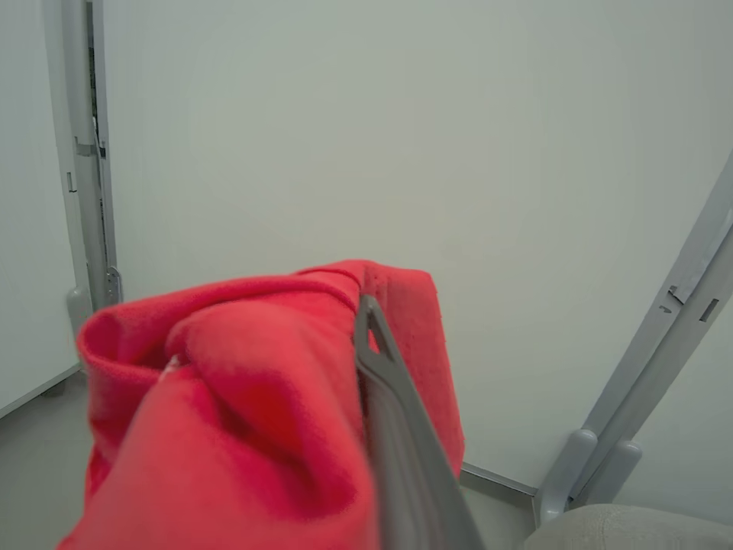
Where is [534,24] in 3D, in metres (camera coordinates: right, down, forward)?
(0.206, -0.306, 0.481)

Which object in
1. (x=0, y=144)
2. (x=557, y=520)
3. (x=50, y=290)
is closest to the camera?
(x=557, y=520)

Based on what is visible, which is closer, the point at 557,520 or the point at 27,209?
the point at 557,520

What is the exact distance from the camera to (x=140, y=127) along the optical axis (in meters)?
0.667

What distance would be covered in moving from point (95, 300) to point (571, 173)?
2.972ft

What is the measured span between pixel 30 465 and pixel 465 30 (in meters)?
0.981

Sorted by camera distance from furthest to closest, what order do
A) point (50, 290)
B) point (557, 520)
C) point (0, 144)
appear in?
point (50, 290)
point (0, 144)
point (557, 520)

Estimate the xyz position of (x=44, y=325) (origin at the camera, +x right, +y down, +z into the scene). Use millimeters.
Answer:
(-593, 91, 624)

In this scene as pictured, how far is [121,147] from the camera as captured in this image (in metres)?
0.691

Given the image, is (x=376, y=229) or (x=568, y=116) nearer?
(x=568, y=116)

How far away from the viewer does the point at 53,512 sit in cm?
51.9

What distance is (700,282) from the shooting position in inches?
20.72

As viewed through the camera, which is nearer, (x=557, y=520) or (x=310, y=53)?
(x=557, y=520)

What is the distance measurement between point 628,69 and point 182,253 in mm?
762

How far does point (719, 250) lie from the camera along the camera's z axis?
51.1cm

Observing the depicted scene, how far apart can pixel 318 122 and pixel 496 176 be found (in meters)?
0.278

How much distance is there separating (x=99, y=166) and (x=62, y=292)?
0.257 m

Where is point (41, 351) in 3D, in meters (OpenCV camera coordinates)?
(-0.608, 0.142, 0.629)

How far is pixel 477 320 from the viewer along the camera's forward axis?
0.618m

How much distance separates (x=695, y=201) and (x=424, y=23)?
16.52 inches

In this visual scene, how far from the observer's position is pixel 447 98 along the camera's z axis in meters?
0.532

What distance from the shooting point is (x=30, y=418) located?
66.6 centimetres

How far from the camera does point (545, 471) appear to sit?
2.189 feet
